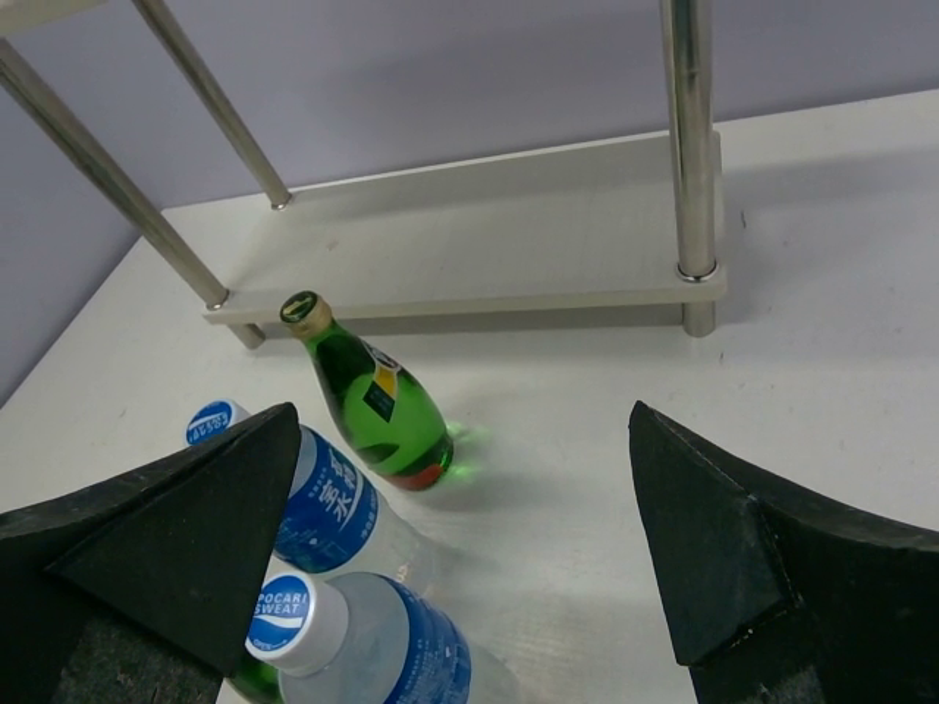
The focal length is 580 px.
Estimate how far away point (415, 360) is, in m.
0.542
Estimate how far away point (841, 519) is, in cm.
7.6
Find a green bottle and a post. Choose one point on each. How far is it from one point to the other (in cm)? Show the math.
Green bottle: at (386, 417), depth: about 38.3 cm
Post: at (696, 255), depth: about 39.9 cm
Offset in the image plane: about 23.8 cm
Depth offset = 39.9 - 38.3 = 1.6 cm
Distance = sqrt(offset in the image plane^2 + depth offset^2) = sqrt(23.8^2 + 1.6^2) = 23.9 cm
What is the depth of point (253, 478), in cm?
12.2
